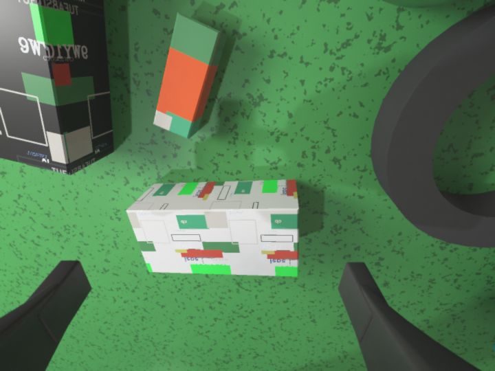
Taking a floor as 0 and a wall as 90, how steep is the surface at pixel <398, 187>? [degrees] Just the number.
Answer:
0
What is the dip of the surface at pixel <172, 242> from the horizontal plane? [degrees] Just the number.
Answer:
0
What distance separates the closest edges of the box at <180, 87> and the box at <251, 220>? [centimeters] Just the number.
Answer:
3.4
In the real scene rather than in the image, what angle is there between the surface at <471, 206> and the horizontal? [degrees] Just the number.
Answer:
90
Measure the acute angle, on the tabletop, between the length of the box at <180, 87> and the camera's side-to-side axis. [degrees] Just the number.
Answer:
67
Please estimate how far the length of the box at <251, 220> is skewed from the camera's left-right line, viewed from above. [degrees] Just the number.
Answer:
5
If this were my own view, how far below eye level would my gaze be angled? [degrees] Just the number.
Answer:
62
